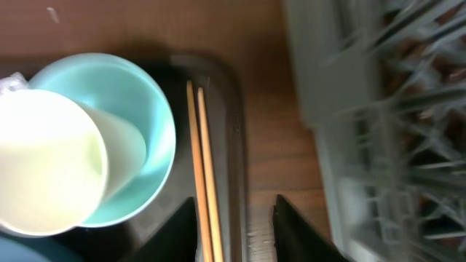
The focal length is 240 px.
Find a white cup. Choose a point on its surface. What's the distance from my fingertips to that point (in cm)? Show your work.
Where the fingertips would meet: pixel (230, 216), depth ≈ 9.5 cm
White cup: pixel (73, 148), depth ≈ 13.0 cm
Ahead = object depth - fingertip depth = 13.0 - 9.5 = 3.5 cm
Right of the fingertips ≈ -8.7 cm
Down from the fingertips ≈ -2.4 cm
Distance = sqrt(ahead^2 + right^2 + down^2) = sqrt(3.5^2 + (-8.7)^2 + (-2.4)^2) = 9.7 cm
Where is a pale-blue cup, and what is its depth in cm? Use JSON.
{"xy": [97, 79], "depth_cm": 17.8}
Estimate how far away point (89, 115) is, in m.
0.127
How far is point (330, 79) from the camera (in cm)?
15.4
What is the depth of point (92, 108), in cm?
13.9
